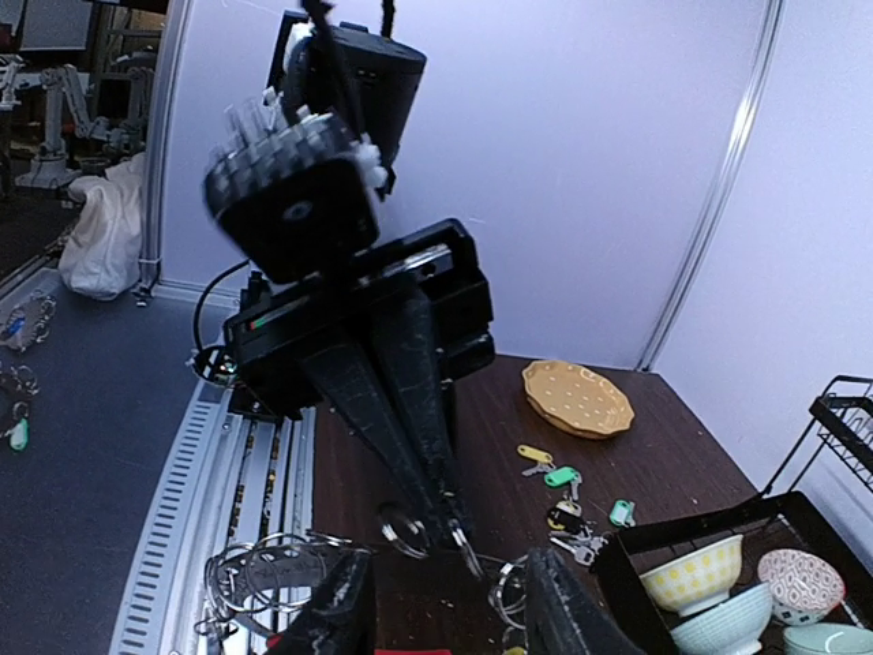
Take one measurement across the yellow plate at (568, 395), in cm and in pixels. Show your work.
True size: about 19.3 cm
Edges: (522, 373), (629, 426)
Apparent size = sqrt((629 - 522)^2 + (426 - 373)^2) = 119 px
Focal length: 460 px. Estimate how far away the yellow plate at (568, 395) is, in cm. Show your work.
Depth = focal length * true size / apparent size = 460 * 19.3 / 119 = 74.6 cm
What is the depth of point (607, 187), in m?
0.78
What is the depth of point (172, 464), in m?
0.41
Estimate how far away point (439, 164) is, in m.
0.71
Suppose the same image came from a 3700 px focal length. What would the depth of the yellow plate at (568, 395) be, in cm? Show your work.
Depth = focal length * true size / apparent size = 3700 * 19.3 / 119 = 600.1 cm
